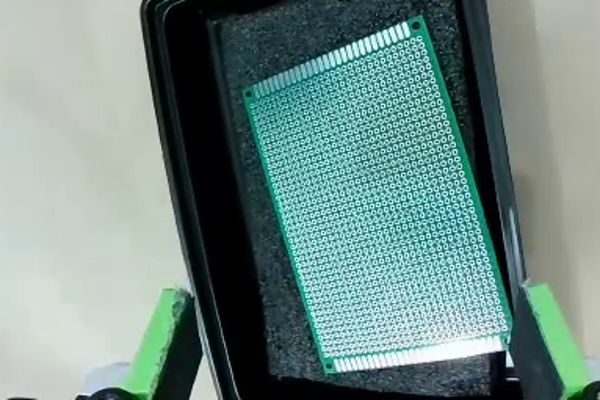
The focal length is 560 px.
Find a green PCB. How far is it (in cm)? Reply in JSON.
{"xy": [356, 130], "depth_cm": 20.7}
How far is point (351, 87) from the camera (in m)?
0.21
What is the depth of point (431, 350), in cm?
19.9
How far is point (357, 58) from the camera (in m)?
0.20
